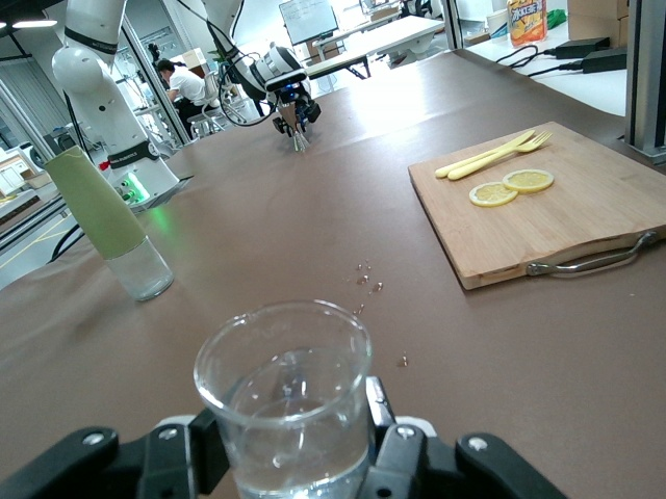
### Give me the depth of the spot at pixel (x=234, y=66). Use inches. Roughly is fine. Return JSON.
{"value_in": 41}

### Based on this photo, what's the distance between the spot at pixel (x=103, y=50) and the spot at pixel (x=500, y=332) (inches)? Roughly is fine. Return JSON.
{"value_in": 43}

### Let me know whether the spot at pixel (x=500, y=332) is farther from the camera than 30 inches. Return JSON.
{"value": false}

